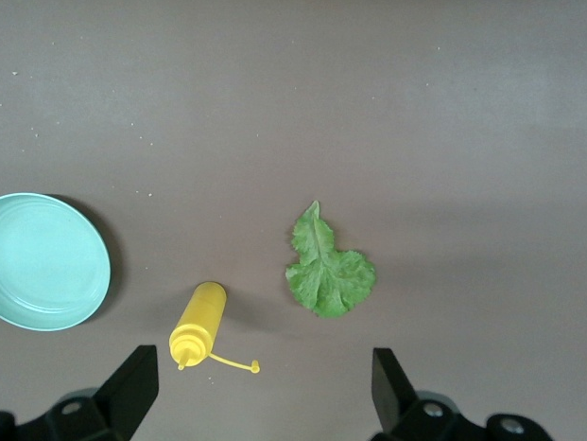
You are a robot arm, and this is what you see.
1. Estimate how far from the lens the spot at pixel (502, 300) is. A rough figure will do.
0.55 m.
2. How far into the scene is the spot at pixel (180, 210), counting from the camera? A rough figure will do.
0.51 m.
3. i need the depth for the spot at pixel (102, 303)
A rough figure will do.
0.54 m.
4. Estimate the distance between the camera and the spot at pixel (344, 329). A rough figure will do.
0.56 m.
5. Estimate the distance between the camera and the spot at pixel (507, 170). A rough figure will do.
0.51 m.
